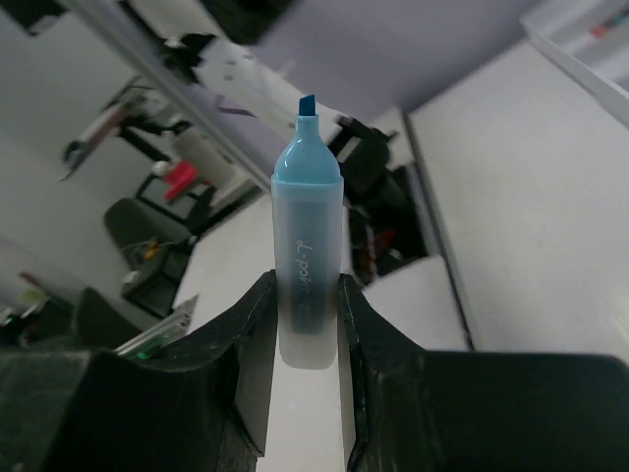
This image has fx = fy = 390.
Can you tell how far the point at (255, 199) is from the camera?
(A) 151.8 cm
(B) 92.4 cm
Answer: B
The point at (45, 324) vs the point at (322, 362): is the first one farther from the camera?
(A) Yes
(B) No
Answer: A
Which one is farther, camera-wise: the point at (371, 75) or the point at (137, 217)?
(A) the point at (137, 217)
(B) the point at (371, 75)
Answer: A
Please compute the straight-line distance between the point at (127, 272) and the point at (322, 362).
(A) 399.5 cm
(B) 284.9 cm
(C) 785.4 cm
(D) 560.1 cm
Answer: B
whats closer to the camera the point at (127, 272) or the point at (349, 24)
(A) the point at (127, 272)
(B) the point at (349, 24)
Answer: B
